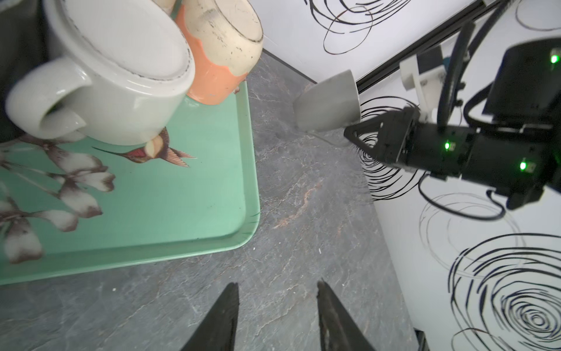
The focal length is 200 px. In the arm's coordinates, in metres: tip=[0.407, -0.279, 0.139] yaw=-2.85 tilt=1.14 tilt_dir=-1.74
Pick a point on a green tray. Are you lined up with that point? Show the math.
Green tray: at (194, 225)
Spot straight below the gripper: (178, 287)
Gap right in the picture ≈ 0.002 m
Gap up in the picture ≈ 0.054 m
Picture right, in the arm's axes = (cos(yaw), sin(yaw)) = (cos(-2.85), sin(-2.85)) = (-0.958, -0.287)
Picture up, in the arm's axes = (-sin(yaw), cos(yaw)) = (0.287, -0.958)
Move = gap right × picture right + gap up × picture up = 0.002 × (-0.958, -0.287) + 0.054 × (0.287, -0.958) = (0.014, -0.052) m
Target = tip + move = (0.407, -0.279) + (0.014, -0.052) = (0.421, -0.331) m
Length of the move = √(0.014² + (-0.052)²) = 0.054 m
Lined up (within 0.02 m)? 0.054 ≥ 0.02, so no
